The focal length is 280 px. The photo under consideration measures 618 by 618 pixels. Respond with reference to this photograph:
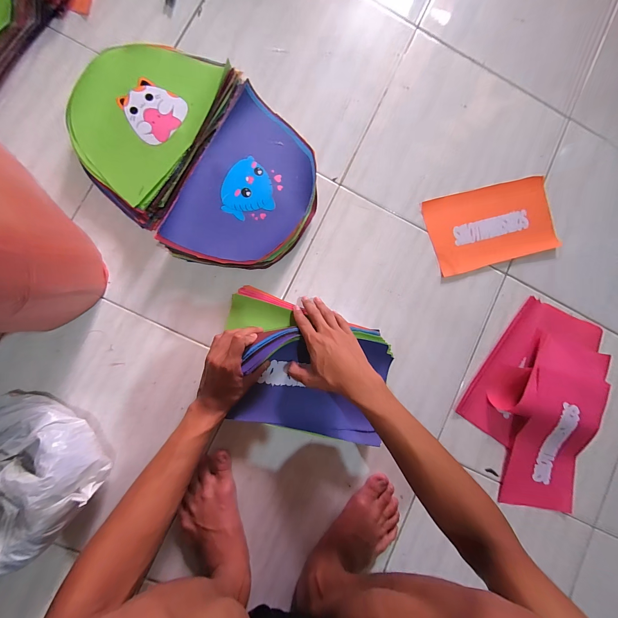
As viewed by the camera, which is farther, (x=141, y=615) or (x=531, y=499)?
(x=531, y=499)

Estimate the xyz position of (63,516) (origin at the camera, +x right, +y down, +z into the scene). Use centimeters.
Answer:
(-36.0, 30.4, 41.5)

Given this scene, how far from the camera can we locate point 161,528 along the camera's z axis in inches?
14.14

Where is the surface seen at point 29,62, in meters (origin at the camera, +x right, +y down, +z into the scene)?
(-0.503, -0.444, 0.510)

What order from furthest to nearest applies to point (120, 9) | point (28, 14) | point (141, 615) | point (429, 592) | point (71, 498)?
point (120, 9)
point (28, 14)
point (71, 498)
point (429, 592)
point (141, 615)

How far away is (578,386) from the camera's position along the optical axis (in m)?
0.571

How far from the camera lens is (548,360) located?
579mm

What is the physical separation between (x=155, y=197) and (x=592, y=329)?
0.898m

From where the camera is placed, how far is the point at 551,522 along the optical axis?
1.912ft

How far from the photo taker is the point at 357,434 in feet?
1.625

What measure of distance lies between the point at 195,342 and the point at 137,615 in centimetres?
38.9

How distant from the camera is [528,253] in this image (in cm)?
59.7

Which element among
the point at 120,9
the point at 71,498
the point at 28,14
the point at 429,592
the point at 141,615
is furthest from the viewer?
the point at 120,9

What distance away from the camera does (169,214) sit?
0.472 meters

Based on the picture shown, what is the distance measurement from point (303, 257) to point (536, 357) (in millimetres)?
514

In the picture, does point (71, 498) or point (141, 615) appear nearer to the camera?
point (141, 615)

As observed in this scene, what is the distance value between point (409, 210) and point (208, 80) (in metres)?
0.445

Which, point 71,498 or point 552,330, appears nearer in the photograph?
point 71,498

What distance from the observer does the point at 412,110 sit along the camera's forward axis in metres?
0.598

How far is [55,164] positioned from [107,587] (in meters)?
0.644

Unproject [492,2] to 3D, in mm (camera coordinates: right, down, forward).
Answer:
(424, -709, 655)

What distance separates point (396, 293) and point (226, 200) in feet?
1.202

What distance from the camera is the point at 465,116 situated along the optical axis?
60.8cm
